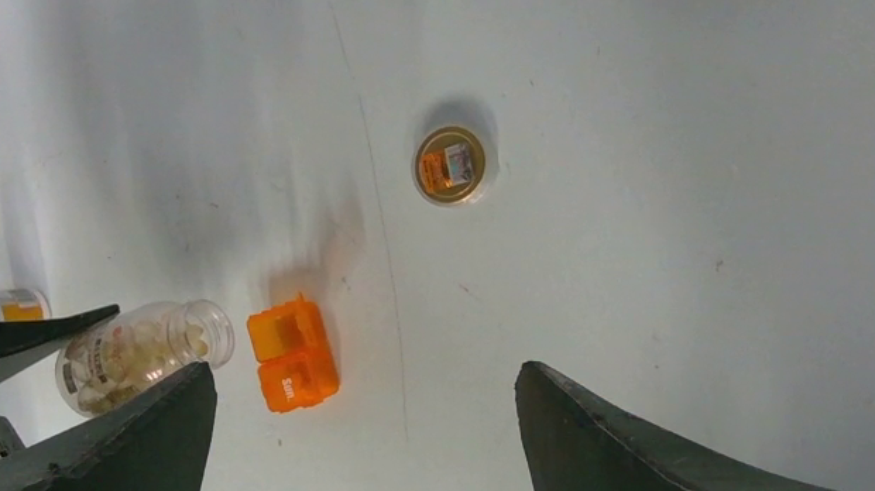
**Question:** What lateral offset separates the orange container @ (298, 373) from the gripper's fingertips?
**Answer:** left by 3.8 cm

**Question:** What lateral offset do the fingertips have to make up to be aligned with the bottle @ (127, 352)?
**Answer:** left by 12.0 cm

**Question:** Estimate the distance from the camera to the bottle @ (127, 352).
**Answer:** 30.4 cm

**Question:** How far should the end effector advance along its axis to be level with the orange container @ (298, 373)?
**Answer:** 10.2 cm

